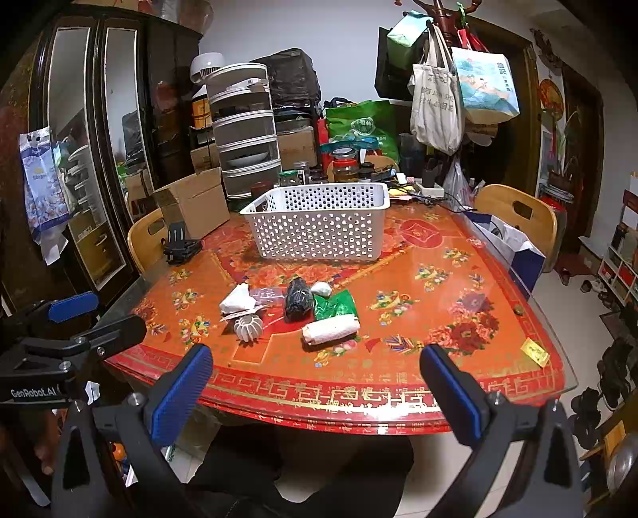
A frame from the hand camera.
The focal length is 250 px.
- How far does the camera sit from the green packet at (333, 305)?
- The camera's distance to the green packet at (333, 305) comes out to 38.7 cm.
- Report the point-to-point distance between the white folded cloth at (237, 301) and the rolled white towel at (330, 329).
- Measured point to point, the white folded cloth at (237, 301) and the rolled white towel at (330, 329) are 16.9 cm apart.
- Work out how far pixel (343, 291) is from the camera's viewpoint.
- The range from the camera to pixel (343, 291) is 41.4 cm.
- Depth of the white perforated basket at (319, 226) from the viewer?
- Seen from the camera, the white perforated basket at (319, 226) lies at a depth of 46.4 cm.
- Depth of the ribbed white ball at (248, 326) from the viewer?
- Measured from the camera, the ribbed white ball at (248, 326) is 34.1 cm away.
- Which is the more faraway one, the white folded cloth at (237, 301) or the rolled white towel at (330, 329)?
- Seen from the camera, of the white folded cloth at (237, 301) and the rolled white towel at (330, 329) the further one is the white folded cloth.
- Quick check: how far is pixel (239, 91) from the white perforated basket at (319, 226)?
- The real-world distance between pixel (239, 91) and the white perforated basket at (319, 226) is approximately 63.5 cm.
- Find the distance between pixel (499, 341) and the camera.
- Seen from the camera, pixel (499, 341) lies at a depth of 28.2 cm.
